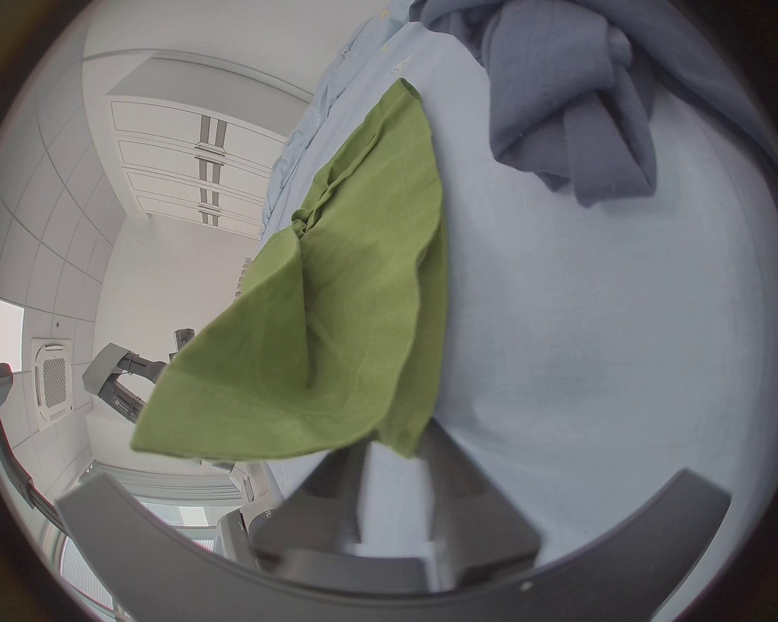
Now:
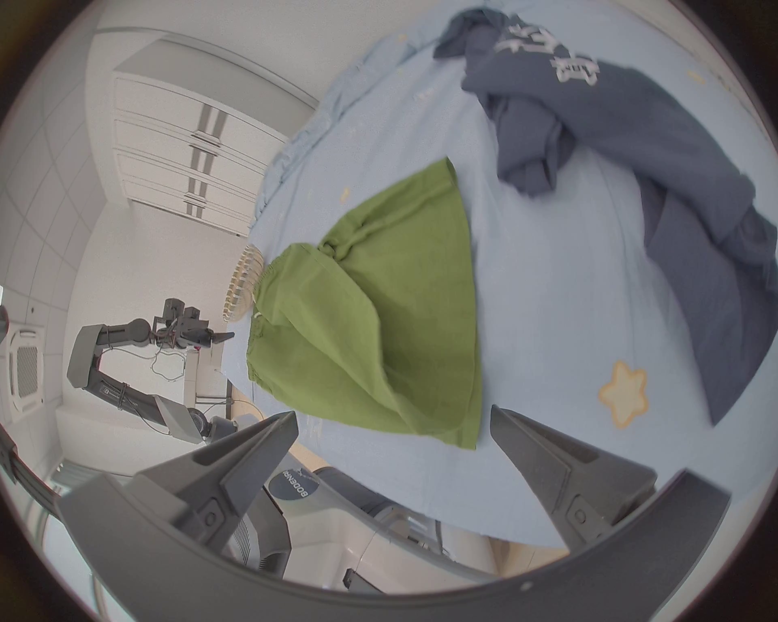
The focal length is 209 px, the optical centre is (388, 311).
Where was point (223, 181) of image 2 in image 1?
[233, 188]
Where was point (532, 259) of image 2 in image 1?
[571, 373]
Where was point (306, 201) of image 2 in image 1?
[291, 210]
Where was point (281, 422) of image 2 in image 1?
on the gripper
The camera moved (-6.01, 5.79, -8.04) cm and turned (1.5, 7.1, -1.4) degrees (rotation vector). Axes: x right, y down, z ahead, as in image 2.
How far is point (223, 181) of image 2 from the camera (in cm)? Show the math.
Match in image 1: (233, 188)
Lens distortion: too large to triangulate
Depth by eye ≈ 129.6 cm
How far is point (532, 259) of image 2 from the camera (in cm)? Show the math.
Match in image 1: (571, 373)
Lens distortion: too large to triangulate
Depth by eye ≈ 13.2 cm
